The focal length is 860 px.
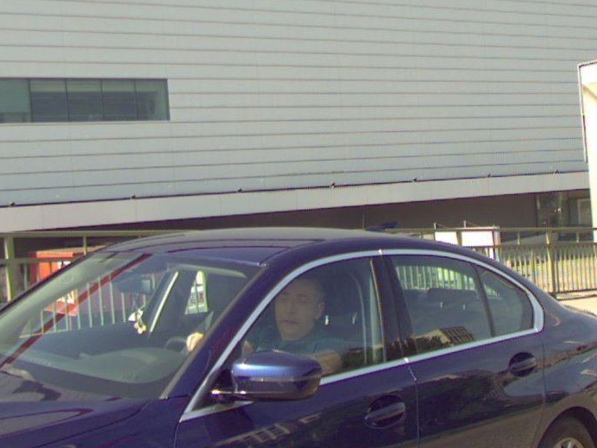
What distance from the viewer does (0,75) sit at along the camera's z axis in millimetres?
45114

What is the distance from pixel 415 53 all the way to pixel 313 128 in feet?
33.4

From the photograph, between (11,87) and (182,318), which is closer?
(182,318)

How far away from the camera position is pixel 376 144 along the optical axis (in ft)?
193

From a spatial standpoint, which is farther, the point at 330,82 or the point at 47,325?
the point at 330,82

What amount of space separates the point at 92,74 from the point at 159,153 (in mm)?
5842

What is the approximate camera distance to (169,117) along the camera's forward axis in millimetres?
50468

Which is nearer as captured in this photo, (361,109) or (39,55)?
(39,55)

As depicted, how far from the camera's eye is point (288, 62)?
55207mm

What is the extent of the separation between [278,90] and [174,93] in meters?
7.26

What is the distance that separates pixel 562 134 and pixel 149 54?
113 feet

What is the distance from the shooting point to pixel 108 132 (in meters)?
48.4

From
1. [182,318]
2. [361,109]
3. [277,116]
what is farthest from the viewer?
[361,109]

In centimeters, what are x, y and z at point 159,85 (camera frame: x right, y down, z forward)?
(-848, -808, 5130)

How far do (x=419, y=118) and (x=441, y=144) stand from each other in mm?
2535

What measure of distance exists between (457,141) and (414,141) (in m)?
4.01

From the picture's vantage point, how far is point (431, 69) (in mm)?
61582

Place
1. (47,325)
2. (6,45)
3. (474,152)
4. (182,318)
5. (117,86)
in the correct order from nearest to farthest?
(47,325) < (182,318) < (6,45) < (117,86) < (474,152)

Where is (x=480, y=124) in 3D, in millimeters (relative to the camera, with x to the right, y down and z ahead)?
(13082, -6970, 64006)

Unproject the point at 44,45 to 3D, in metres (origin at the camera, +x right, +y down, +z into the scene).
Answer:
(-14.18, -9.57, 46.58)

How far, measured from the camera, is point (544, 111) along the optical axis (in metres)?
67.5

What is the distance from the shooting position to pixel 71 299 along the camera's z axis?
3835mm

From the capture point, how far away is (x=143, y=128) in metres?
49.7
